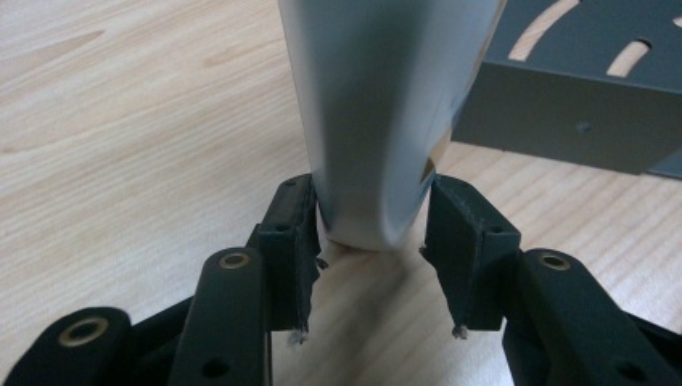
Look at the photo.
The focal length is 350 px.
[request] Estimate the true distance between pixel <119, 158> and pixel <60, 201>. In centimetres, please.
[reply] roughly 2.6 cm
[request] Give me the depth of pixel <497, 213>. In centimetres, please.
[reply] roughly 7.8 cm
[request] From where this photo was taken, how far away is pixel <203, 142>, in centimetres?
[reply] roughly 14.4 cm
